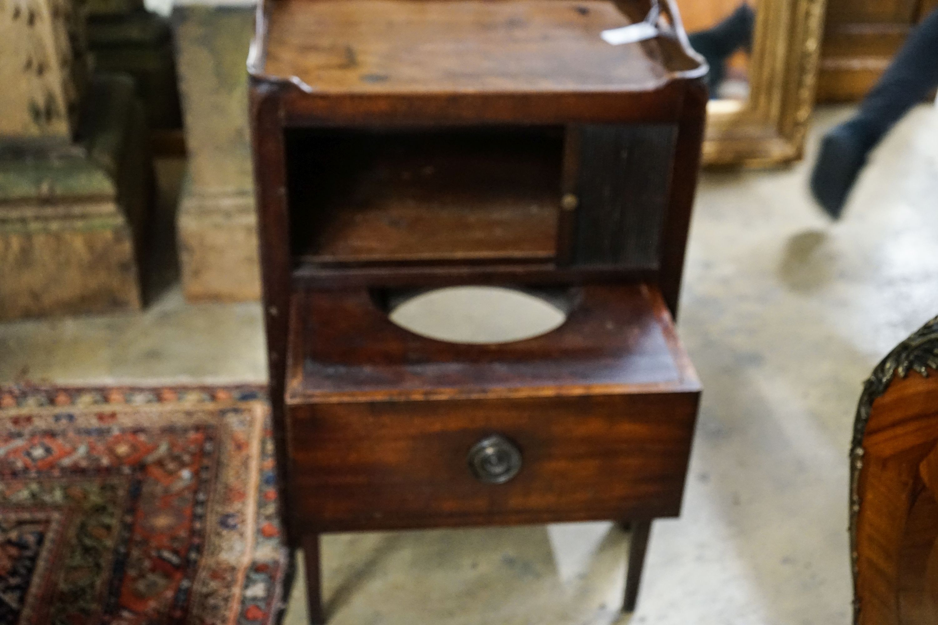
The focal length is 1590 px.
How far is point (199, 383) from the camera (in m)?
2.111
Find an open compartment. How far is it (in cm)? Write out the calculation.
Pixel: (425, 195)
Edges: (290, 197), (560, 191)
Span in pixels = sqrt((560 - 290)^2 + (197 - 191)^2) = 270 px
True span ≈ 31.1 cm
Distance from the camera = focal length * true span / span in pixels = 1590 * 31.1 / 270 = 183.1 cm
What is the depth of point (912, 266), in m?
2.459
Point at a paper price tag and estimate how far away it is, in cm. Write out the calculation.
Pixel: (629, 34)
Edges: (599, 36), (657, 29)
Span in pixels = sqrt((657 - 599)^2 + (36 - 29)^2) = 58 px
True span ≈ 6.4 cm
Distance from the camera = focal length * true span / span in pixels = 1590 * 6.4 / 58 = 175.4 cm
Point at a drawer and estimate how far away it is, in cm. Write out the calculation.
Pixel: (485, 459)
Edges: (291, 470), (688, 451)
Span in pixels = sqrt((688 - 291)^2 + (470 - 451)^2) = 397 px
True span ≈ 39.6 cm
Distance from the camera = focal length * true span / span in pixels = 1590 * 39.6 / 397 = 158.6 cm
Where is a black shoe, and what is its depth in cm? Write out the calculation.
Pixel: (838, 168)
Edges: (825, 212), (849, 126)
Span in pixels = sqrt((849 - 825)^2 + (212 - 126)^2) = 89 px
True span ≈ 14.0 cm
Distance from the camera = focal length * true span / span in pixels = 1590 * 14.0 / 89 = 250.1 cm
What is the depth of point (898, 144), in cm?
286.1
